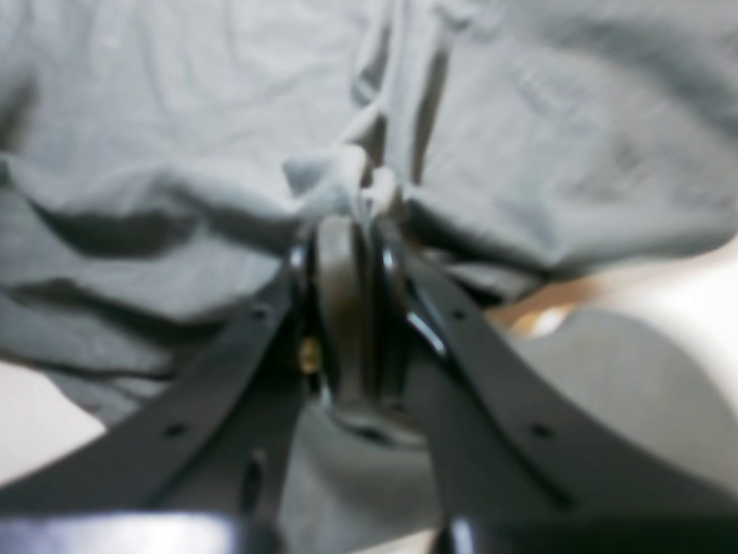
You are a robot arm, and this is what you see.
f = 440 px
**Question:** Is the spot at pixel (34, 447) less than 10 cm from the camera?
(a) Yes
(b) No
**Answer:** b

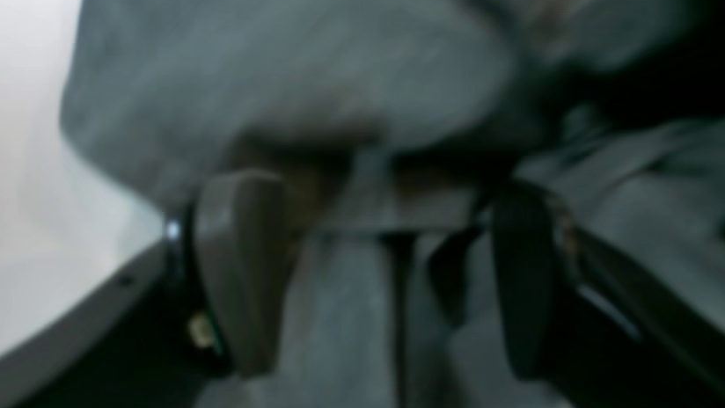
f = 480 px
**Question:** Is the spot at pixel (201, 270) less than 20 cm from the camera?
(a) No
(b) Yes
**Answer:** b

